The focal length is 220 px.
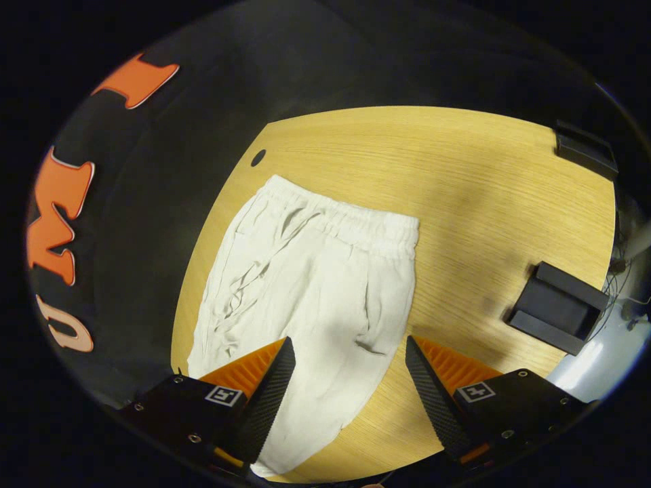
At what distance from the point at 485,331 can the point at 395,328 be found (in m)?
0.078

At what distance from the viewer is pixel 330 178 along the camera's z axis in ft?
0.953

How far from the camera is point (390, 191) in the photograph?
8.75 inches

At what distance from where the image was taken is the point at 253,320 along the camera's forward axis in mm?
266

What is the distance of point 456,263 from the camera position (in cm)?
15.5

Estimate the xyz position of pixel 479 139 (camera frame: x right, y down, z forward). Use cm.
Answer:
(16.5, -13.4, 16.9)

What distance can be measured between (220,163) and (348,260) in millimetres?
567

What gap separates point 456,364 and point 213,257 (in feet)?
1.624

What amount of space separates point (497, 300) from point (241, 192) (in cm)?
51.7

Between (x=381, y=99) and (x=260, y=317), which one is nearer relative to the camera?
(x=260, y=317)

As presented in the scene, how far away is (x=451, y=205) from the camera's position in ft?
0.567

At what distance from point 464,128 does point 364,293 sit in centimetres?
24.3

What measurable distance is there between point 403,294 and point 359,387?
0.109 meters

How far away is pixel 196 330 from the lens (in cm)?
42.1

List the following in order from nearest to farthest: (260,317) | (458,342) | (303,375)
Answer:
(458,342), (303,375), (260,317)

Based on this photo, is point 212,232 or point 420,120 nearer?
point 420,120

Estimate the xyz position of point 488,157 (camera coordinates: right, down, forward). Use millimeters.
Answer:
(162, -102, 158)

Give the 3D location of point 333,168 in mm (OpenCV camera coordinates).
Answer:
(11, -123, 295)

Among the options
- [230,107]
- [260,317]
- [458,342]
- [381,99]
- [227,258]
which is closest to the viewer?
[458,342]

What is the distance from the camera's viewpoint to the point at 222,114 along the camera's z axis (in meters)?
0.466

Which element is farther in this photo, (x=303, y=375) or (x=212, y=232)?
(x=212, y=232)

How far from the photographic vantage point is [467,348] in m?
0.125

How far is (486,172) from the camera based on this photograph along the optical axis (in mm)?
156
